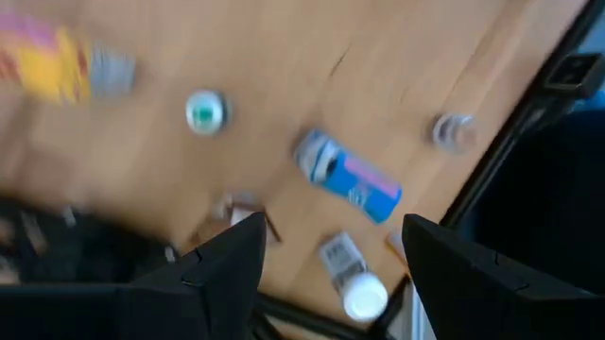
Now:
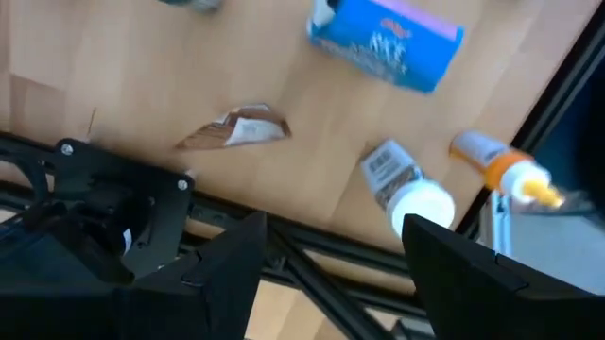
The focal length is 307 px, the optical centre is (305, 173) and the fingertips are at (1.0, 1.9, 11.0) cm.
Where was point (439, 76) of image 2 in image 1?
[385, 217]
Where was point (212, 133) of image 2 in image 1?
[213, 227]
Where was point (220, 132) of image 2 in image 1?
[223, 225]
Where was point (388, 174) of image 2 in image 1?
[341, 264]
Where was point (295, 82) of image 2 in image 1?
[277, 180]
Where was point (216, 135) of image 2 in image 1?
[219, 227]
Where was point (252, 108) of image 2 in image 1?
[244, 202]
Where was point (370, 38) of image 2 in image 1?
[348, 191]
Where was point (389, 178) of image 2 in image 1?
[343, 268]
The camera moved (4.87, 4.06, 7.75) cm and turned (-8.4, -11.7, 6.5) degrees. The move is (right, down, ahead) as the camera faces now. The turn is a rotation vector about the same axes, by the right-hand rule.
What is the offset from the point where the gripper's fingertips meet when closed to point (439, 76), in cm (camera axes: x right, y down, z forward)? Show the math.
In image 1: (385, 217)
Lens distortion: small
With the camera's turn undone = (385, 217) rotated by (8.4, 11.7, -6.5) degrees = (458, 160)
Shift in y = 160 − 76 = 84 px
Pixels from centre = 160 − 173 = -13 px
Depth = (focal length × move down − pixels from centre × move ahead) / shift = (307 × 4.06 − (-13) × 7.75) / 84 = (1246.42 − (-100.75)) / 84 = 1347.17 / 84 = 16.0 cm
Right of the camera = (x − centre x) × depth / focal length = (439 − 305) × 16.0 / 307 = 7.0 cm
Down from the camera = (y − centre y) × depth / focal length = (76 − 173) × 16.0 / 307 = -5.1 cm
Offset = (right, down, depth) − fingertips = (7.0, -5.1, 16.0) − (1.0, 1.9, 11.0) = (6.0, -7.0, 5.0) cm
Between the fingers? no
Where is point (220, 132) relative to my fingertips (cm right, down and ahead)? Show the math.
In image 1: (223, 225)
Lens distortion: small
With the camera's turn undone = (223, 225) rotated by (8.4, 11.7, -6.5) degrees = (292, 184)
Shift in x = 292 − 220 = 72 px
Pixels from centre = 292 − 305 = -13 px
Depth = (focal length × move right − pixels from centre × move ahead) / shift = (307 × 4.87 − (-13) × 7.75) / 72 = (1495.09 − (-100.75)) / 72 = 1595.84 / 72 = 22.2 cm
Right of the camera = (x − centre x) × depth / focal length = (220 − 305) × 22.2 / 307 = -6.1 cm
Down from the camera = (y − centre y) × depth / focal length = (132 − 173) × 22.2 / 307 = -3.0 cm
Offset = (right, down, depth) − fingertips = (-6.1, -3.0, 22.2) − (1.0, 1.9, 11.0) = (-7.1, -4.9, 11.2) cm
Between the fingers? no
